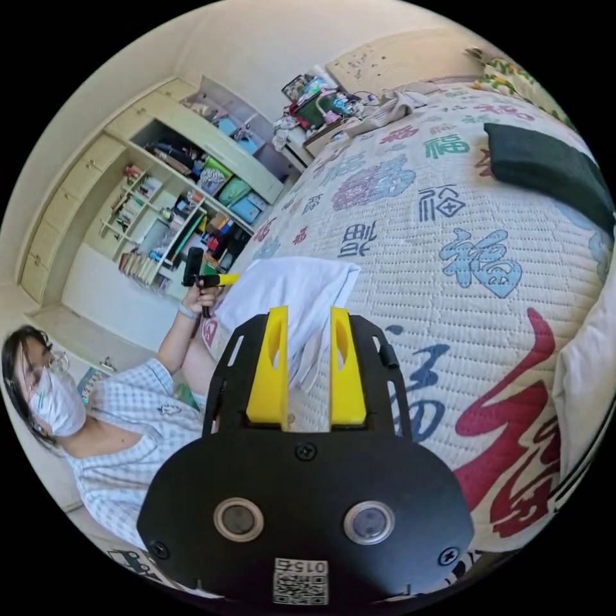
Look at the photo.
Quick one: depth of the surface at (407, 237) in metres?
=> Relative to the camera, the surface at (407, 237) sits at a depth of 0.20 m.
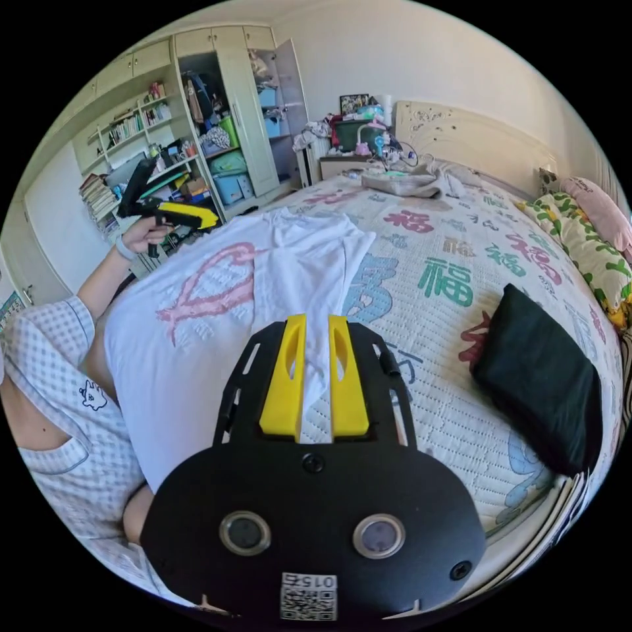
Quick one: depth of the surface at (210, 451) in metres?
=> Relative to the camera, the surface at (210, 451) sits at a depth of 0.04 m.
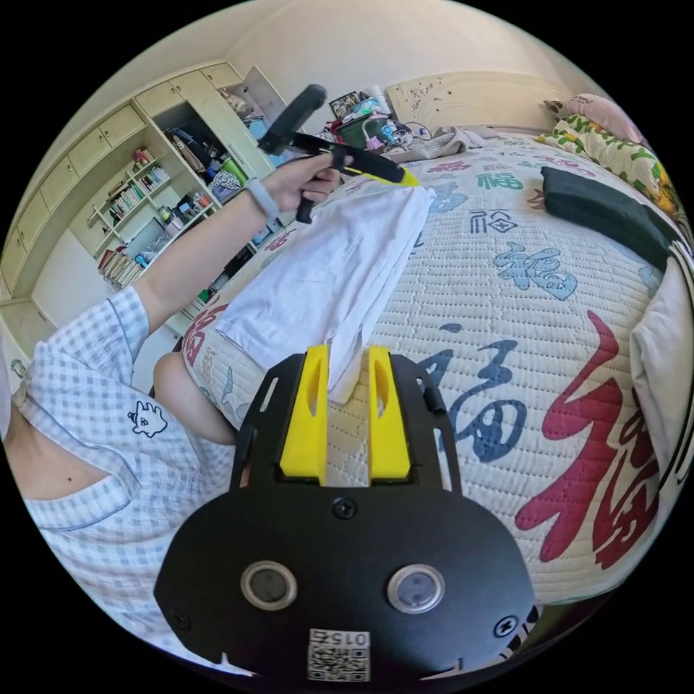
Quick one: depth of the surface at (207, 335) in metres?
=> Relative to the camera, the surface at (207, 335) sits at a depth of 0.37 m.
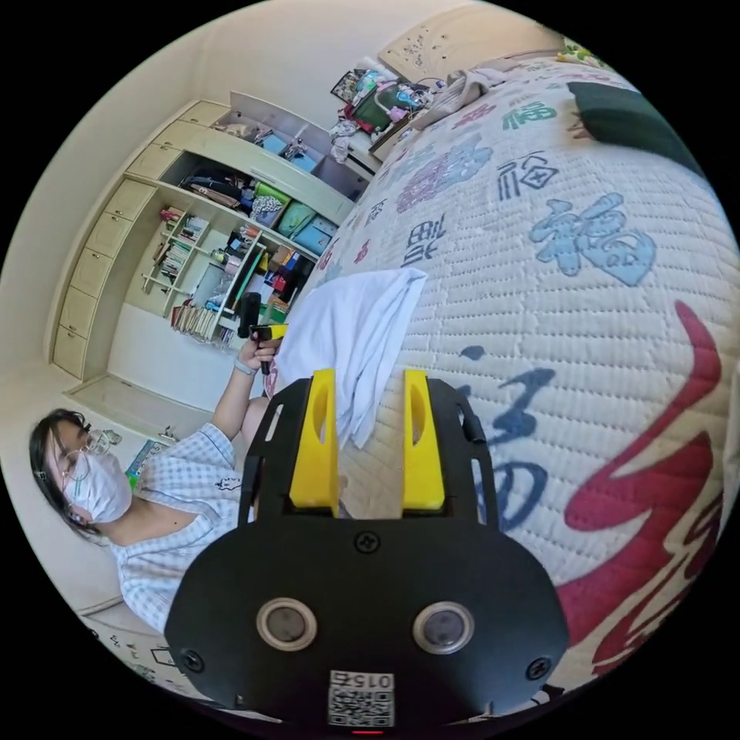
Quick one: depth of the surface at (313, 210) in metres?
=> Relative to the camera, the surface at (313, 210) sits at a depth of 1.85 m.
